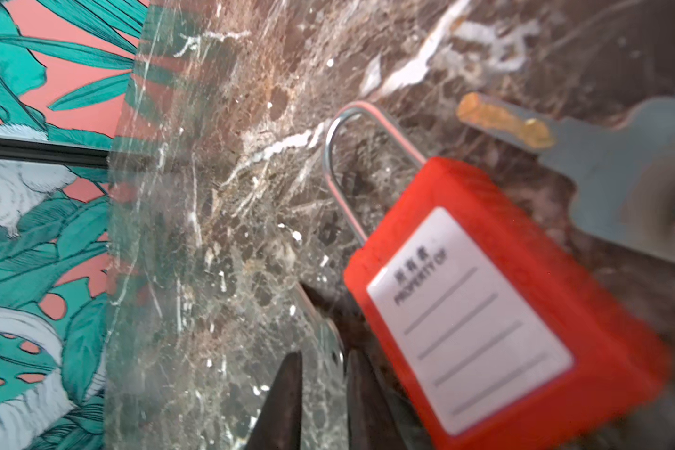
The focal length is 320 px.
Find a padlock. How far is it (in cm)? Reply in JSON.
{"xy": [518, 351], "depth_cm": 5.1}
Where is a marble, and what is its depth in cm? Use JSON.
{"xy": [577, 4], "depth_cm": 6.4}
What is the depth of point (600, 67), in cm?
6.1
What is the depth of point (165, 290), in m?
0.279
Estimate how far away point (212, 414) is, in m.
0.187
